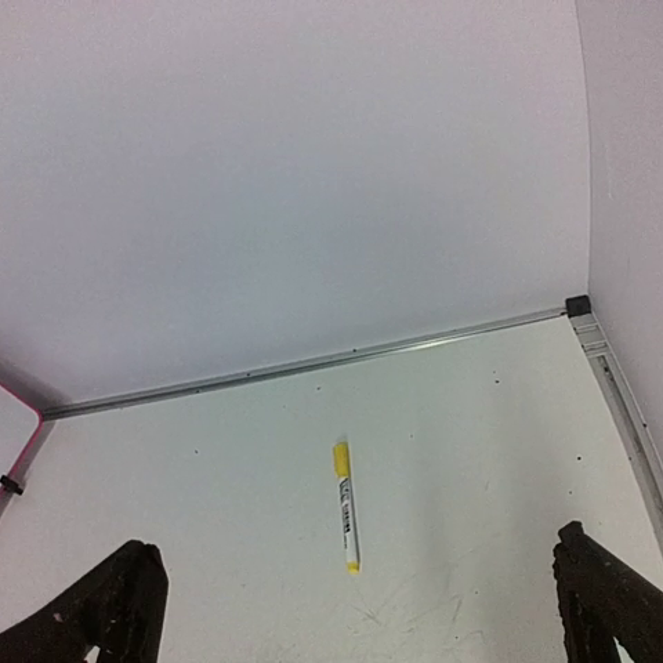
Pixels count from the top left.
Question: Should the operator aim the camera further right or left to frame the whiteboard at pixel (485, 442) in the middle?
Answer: right

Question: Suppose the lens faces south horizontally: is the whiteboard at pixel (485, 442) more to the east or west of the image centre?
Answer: west

